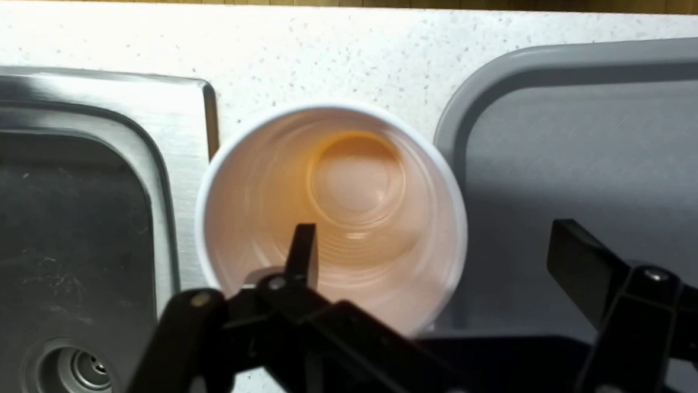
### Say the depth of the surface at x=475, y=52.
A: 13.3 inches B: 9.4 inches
B

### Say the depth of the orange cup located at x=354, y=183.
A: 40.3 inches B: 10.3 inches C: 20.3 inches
B

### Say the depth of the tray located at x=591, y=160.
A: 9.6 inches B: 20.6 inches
A

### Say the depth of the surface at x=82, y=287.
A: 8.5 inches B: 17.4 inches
B

